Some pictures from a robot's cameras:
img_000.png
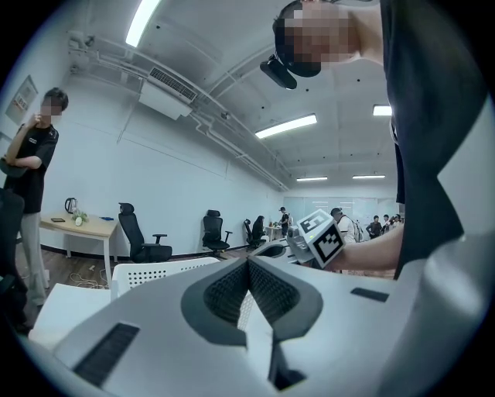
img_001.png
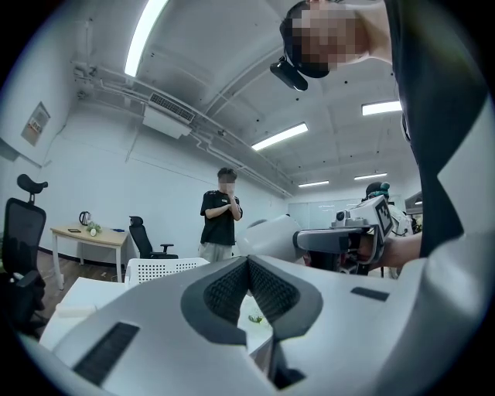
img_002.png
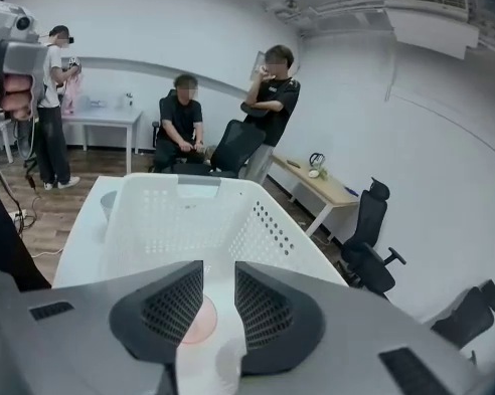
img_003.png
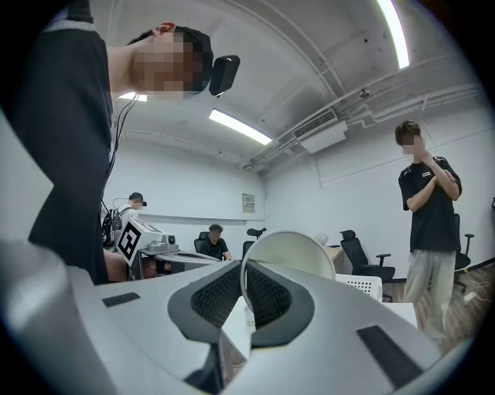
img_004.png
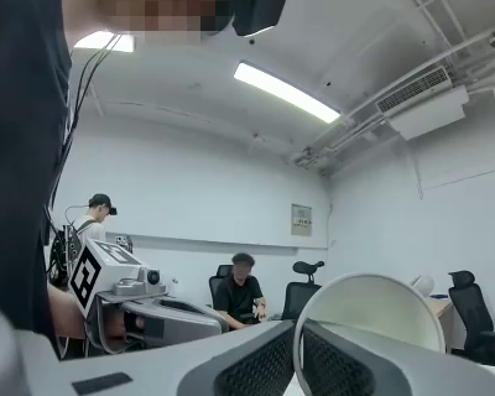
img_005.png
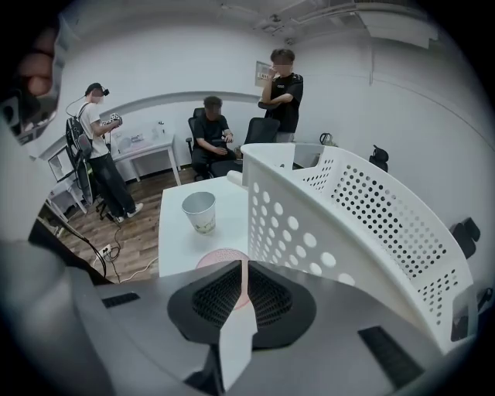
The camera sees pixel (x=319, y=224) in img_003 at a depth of 7.7 ft.
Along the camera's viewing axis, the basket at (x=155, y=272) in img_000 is 0.9 ft out.
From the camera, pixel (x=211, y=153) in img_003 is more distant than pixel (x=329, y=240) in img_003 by 2.8 ft.
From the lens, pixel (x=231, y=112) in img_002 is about 8.4 ft away.
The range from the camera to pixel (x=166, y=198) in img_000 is 6.8 ft.
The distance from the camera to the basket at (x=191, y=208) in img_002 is 0.9 ft.
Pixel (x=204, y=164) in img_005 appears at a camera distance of 4.5 ft.
